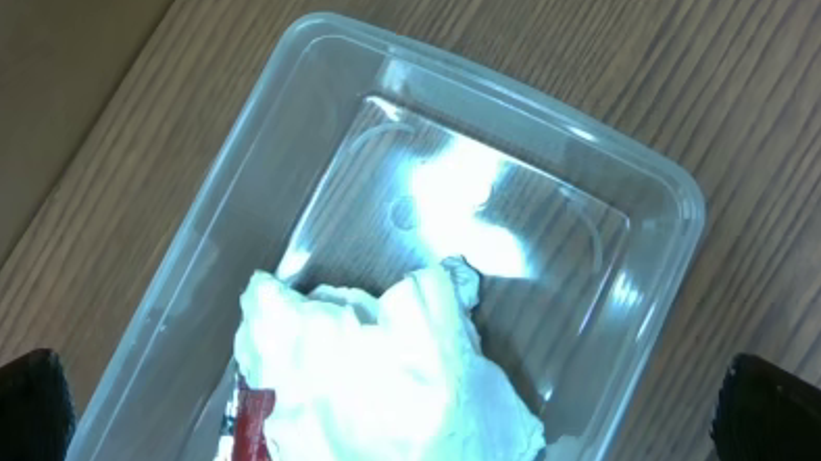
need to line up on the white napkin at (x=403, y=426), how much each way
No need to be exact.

1 cm right, 18 cm down

